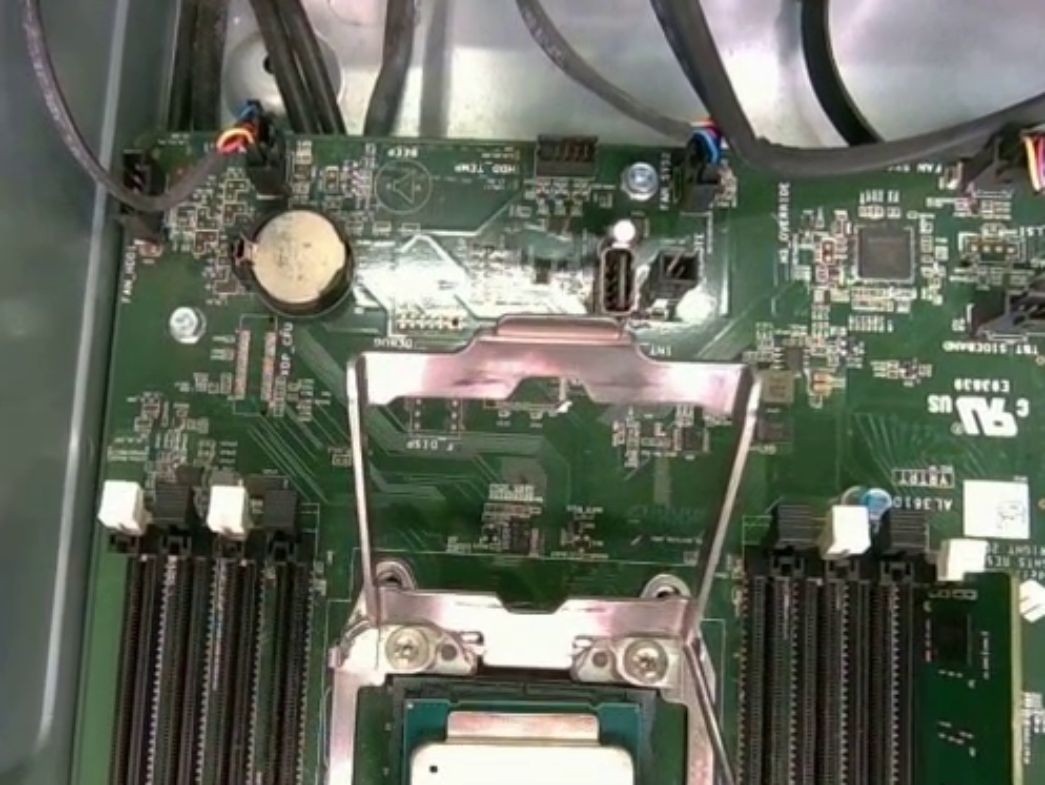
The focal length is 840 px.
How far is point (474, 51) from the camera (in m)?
0.196
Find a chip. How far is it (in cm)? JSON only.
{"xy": [886, 247], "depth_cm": 17.4}
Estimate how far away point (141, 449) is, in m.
0.174
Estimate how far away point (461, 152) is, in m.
0.179
